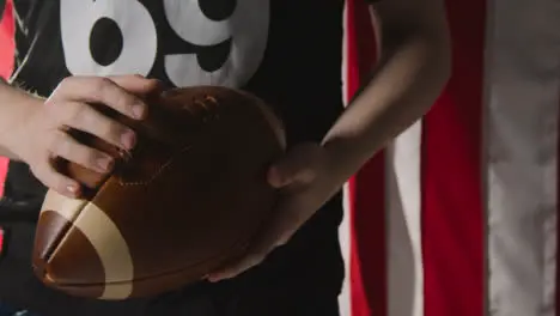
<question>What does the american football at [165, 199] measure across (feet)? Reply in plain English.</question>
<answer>The real-world width of the american football at [165, 199] is close to 0.6 feet.</answer>
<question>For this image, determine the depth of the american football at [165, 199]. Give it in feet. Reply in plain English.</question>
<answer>The american football at [165, 199] appears at a camera distance of 4.6 feet.</answer>
